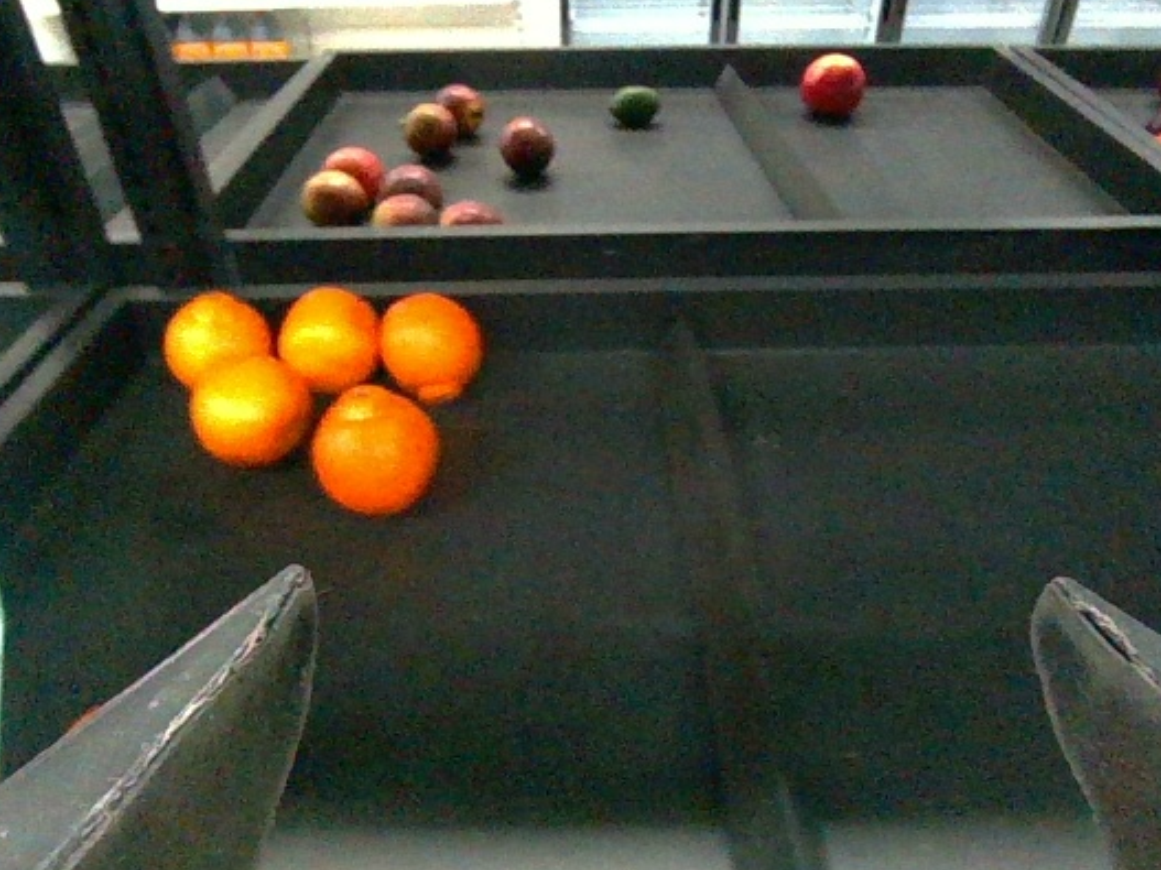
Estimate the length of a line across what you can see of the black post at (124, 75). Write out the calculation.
Actual size ~ 7.3 cm
Opposite edges: (89, 88), (173, 59)
Apparent size = sqrt((173 - 89)**2 + (88 - 59)**2) = 89 px
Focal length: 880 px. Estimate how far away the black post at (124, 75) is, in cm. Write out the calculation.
Depth = focal length * actual size / apparent size = 880 * 7.3 / 89 = 72.2 cm
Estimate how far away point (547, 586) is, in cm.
61.9
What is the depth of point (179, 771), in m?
0.072
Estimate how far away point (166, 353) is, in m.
0.757
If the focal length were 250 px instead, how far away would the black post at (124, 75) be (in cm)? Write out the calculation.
Depth = focal length * actual size / apparent size = 250 * 7.3 / 89 = 20.5 cm
